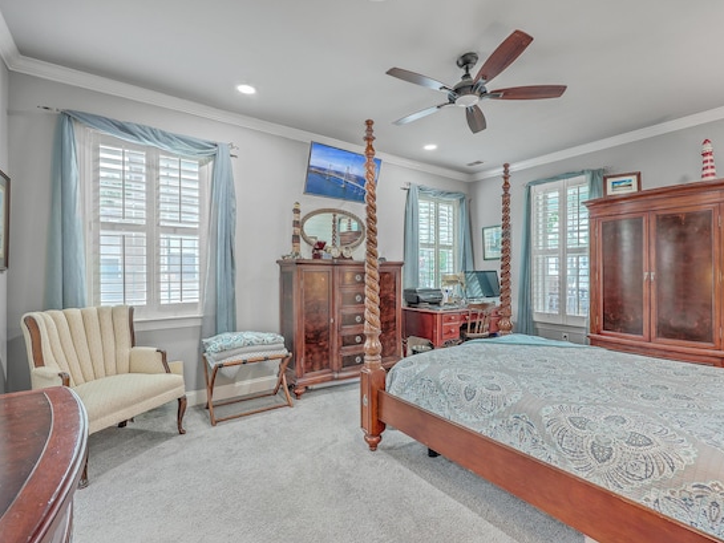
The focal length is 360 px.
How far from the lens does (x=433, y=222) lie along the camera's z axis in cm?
539

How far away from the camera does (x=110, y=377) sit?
8.87ft

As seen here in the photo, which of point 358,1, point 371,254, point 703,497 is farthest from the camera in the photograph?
point 371,254

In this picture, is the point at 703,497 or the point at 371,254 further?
the point at 371,254

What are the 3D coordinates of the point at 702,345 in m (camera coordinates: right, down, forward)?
(2.92, 0.64, 3.03)

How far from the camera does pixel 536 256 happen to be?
490 cm

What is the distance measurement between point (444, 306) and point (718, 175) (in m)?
2.99

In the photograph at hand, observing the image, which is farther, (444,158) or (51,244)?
(444,158)

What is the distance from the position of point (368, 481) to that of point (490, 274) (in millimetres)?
3393

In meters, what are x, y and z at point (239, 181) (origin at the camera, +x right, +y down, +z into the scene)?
(-1.26, -0.93, 3.71)

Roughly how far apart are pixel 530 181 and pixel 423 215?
155cm

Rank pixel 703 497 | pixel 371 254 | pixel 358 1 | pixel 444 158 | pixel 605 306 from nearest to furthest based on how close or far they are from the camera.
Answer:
pixel 703 497
pixel 358 1
pixel 371 254
pixel 605 306
pixel 444 158

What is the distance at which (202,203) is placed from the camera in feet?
11.6

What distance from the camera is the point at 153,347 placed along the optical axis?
3221 mm

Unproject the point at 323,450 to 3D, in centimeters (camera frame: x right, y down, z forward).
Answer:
(-27, 128, 255)

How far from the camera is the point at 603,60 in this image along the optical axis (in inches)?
105

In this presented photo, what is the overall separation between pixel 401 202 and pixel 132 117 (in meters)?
3.19

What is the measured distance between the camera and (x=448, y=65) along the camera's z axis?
275 cm

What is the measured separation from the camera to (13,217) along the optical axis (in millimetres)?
2706

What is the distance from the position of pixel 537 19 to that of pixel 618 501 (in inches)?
103

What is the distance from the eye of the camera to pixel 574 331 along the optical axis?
4463 millimetres

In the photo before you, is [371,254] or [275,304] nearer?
[371,254]

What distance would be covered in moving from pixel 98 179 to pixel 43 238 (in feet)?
2.04
